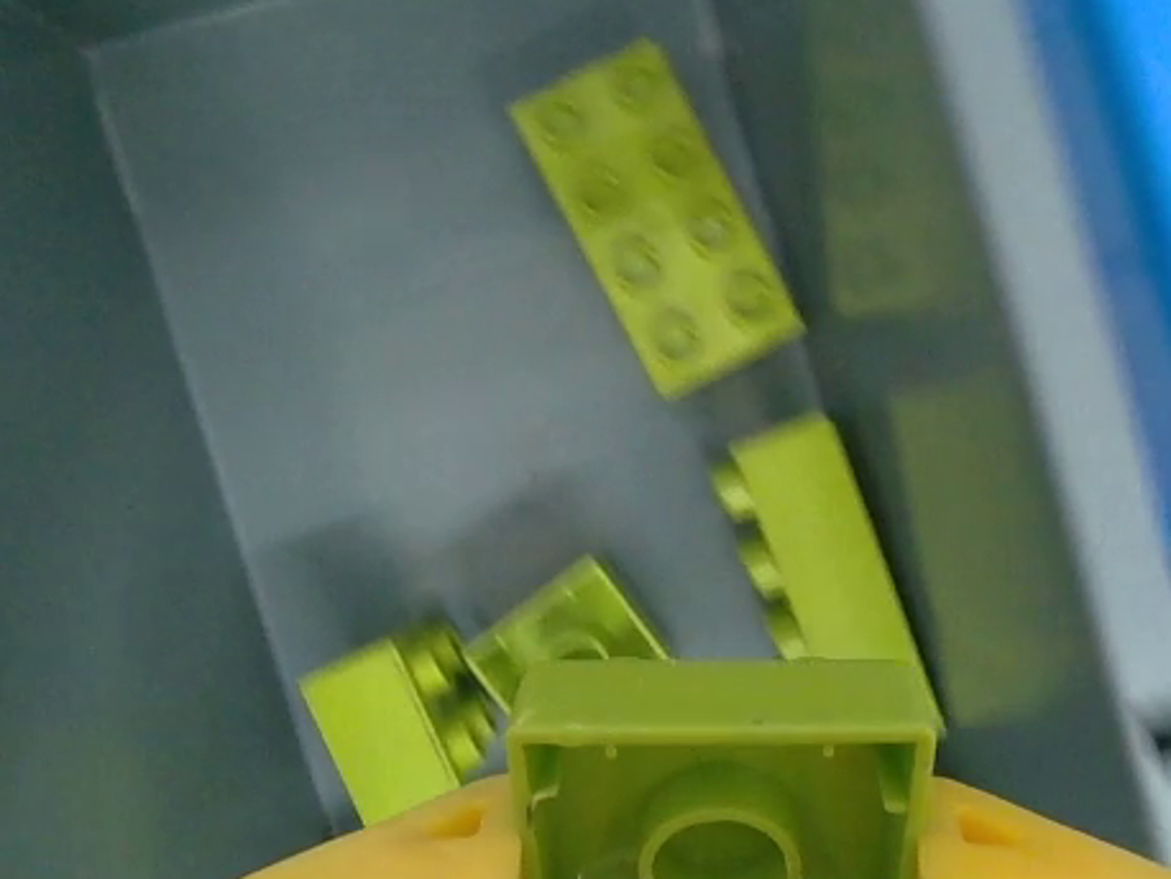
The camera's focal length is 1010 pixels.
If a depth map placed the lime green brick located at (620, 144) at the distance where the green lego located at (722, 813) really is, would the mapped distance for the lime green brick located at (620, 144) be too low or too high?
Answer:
too low
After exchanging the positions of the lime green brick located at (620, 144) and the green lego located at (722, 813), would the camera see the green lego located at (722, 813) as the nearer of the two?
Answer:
no
